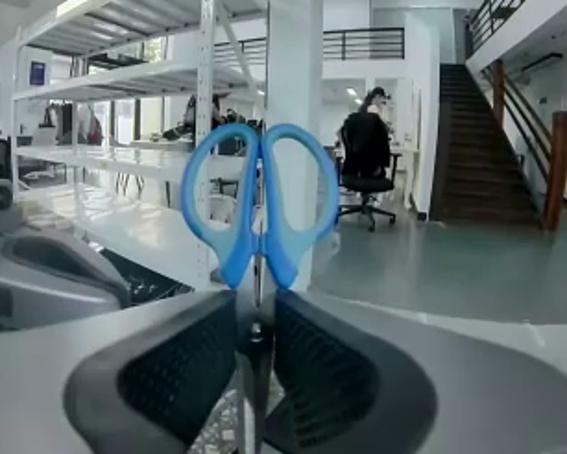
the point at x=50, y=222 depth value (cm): 103
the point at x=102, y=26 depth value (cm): 122
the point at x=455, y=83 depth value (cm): 461
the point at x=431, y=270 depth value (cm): 190
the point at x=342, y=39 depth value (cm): 571
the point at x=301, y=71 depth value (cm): 115
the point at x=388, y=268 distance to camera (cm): 195
